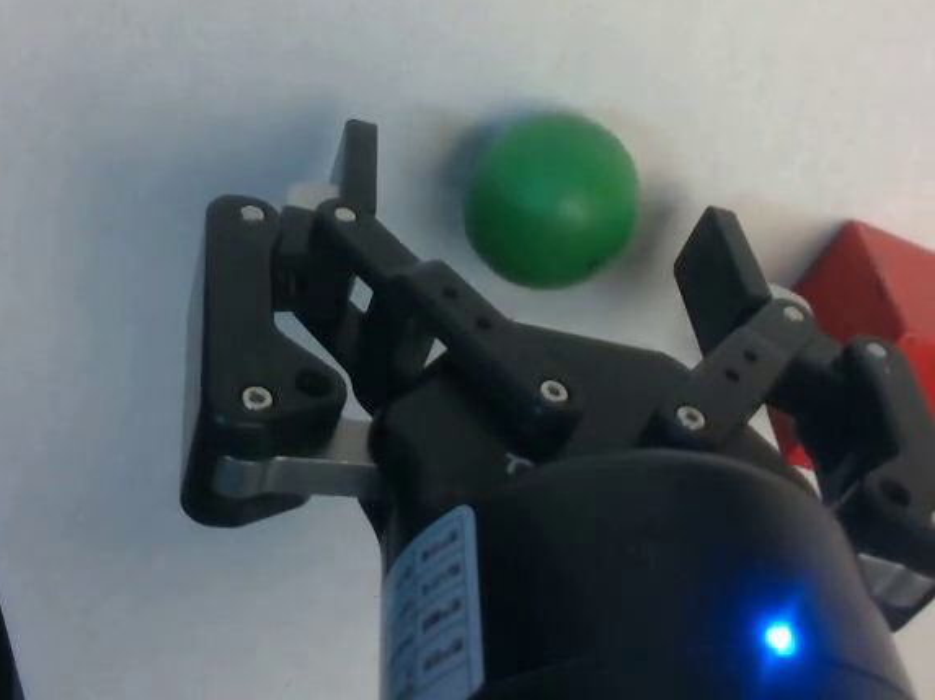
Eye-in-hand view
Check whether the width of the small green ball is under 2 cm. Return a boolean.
False
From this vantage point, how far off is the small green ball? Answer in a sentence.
The camera depth at the small green ball is 22.7 cm.
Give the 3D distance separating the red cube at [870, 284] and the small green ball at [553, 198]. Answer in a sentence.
In the real scene, the red cube and the small green ball are separated by 8.8 cm, point to point.
